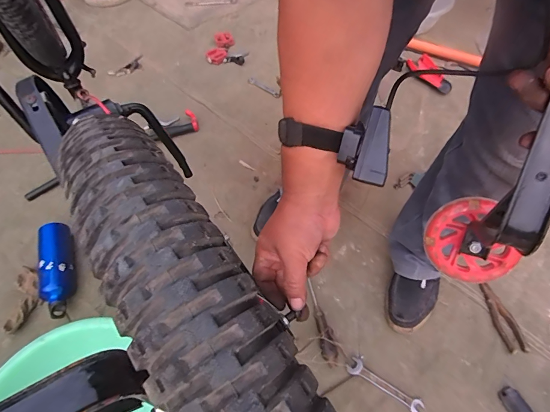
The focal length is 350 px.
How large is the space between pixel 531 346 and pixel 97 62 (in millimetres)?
1697

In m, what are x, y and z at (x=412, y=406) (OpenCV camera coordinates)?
(0.264, 0.384, 0.675)

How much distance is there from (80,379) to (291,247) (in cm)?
20.2

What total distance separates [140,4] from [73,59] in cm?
110.4

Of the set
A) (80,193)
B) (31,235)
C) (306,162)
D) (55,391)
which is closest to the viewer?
(80,193)

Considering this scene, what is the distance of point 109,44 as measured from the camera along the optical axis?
60.22 inches

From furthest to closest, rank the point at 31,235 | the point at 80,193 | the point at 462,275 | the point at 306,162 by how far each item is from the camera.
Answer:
the point at 31,235 > the point at 462,275 > the point at 306,162 > the point at 80,193

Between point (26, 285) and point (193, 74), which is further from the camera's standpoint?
point (193, 74)

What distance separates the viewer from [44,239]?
878 millimetres

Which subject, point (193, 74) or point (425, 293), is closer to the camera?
point (425, 293)

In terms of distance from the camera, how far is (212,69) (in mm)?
1412

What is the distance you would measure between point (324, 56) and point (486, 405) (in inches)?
28.94

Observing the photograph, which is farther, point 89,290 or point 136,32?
point 136,32

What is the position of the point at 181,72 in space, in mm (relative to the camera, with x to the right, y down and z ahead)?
(-372, -533, 1407)

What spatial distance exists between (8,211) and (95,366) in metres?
1.075

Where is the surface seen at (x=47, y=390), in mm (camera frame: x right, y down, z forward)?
(-133, 108, 212)

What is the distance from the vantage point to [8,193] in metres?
1.124

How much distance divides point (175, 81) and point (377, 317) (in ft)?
3.696

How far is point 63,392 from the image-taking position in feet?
0.703

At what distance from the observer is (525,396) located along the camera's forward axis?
2.224ft

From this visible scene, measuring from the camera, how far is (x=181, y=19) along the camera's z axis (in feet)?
5.227

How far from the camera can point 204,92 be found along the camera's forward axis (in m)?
1.338

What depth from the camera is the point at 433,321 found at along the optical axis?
780 mm
